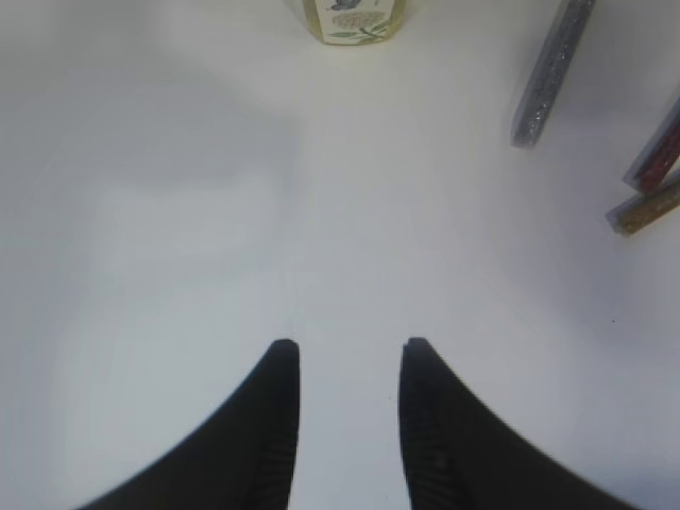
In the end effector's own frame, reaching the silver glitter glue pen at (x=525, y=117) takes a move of 11 centimeters to the right, 3 centimeters up and 24 centimeters forward.
